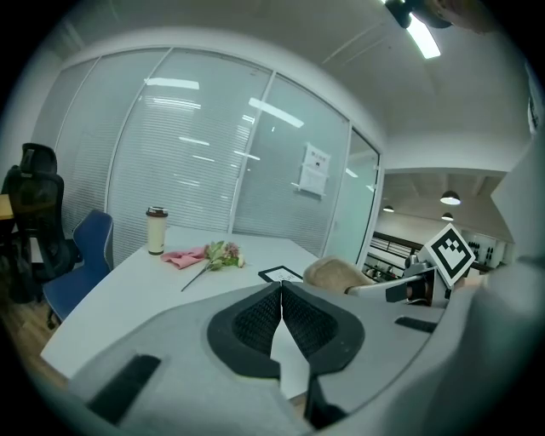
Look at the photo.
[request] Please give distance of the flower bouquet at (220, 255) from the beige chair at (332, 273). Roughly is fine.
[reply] 414 mm
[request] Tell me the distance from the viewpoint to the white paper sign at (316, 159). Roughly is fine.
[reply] 1190 mm
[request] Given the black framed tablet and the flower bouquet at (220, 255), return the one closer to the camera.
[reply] the flower bouquet
